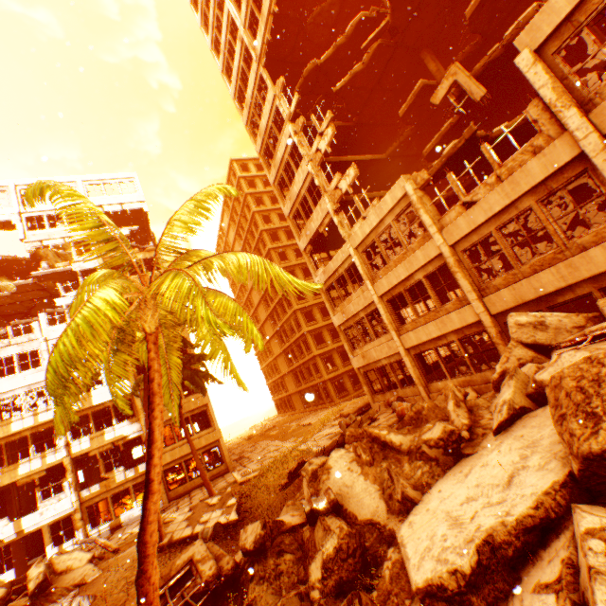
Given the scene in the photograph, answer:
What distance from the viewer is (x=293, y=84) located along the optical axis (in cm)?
2339

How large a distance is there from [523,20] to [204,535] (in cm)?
2267

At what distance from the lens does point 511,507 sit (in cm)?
420

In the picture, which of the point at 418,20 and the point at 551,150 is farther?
the point at 418,20

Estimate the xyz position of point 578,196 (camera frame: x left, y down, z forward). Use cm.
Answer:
(-1270, -492, 1398)

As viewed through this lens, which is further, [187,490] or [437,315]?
[187,490]

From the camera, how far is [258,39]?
19688mm

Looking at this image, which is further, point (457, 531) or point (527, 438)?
point (527, 438)

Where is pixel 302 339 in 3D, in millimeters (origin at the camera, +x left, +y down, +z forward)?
(60, 4658, 38719)

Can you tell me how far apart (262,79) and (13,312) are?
3147cm

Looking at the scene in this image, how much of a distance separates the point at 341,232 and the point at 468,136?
7.95m

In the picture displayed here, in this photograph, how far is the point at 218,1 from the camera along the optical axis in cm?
2367

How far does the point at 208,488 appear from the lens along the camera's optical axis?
15352 millimetres

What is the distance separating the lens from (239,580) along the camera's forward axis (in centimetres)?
715

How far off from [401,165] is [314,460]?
2167cm

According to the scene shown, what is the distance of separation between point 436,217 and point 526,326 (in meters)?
5.60

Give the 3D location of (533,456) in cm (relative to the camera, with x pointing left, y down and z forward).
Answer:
(-368, 246, 484)

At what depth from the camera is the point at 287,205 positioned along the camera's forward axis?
72.7 feet

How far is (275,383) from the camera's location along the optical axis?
5369cm

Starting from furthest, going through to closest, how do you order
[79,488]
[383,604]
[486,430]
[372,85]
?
[79,488], [372,85], [486,430], [383,604]

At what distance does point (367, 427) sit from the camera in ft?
30.2

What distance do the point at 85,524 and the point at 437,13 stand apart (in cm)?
3761

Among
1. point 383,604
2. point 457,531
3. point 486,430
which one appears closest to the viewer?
point 457,531
